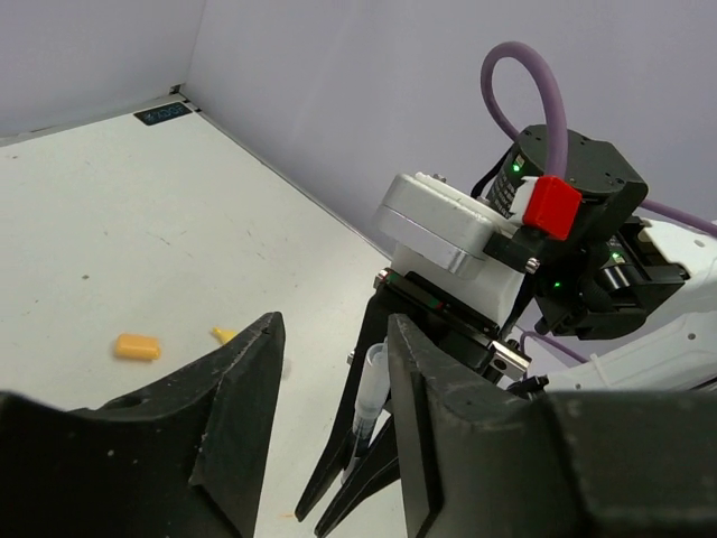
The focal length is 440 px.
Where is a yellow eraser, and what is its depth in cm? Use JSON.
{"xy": [132, 346], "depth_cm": 45.7}
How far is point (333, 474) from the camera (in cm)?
21.7
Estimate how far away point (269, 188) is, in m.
0.761
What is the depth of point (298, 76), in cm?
75.2
